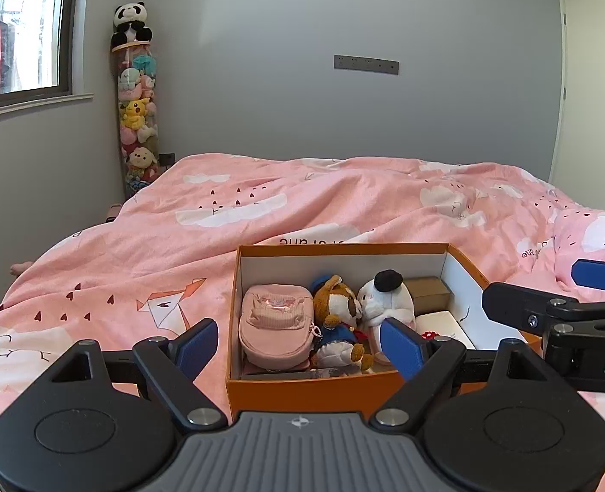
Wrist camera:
Q: Is it the spot at pixel [138, 126] or the spot at pixel [384, 303] that's closer to the camera?
A: The spot at pixel [384, 303].
Q: Is the camera more than 4 meters away from the spot at pixel [184, 86]? Reply YES or NO.
A: NO.
Q: Is the spot at pixel [457, 331] less than 0.2 meters out from the lens? Reply YES or NO.
A: NO.
Q: Which one is closer to the lens, the spot at pixel [76, 130] or the spot at pixel [158, 91], in this image?
A: The spot at pixel [76, 130].
Q: Can you tell how far the spot at pixel [171, 61] is from the camera (m)? Roughly is fine.
A: 1.7 meters.
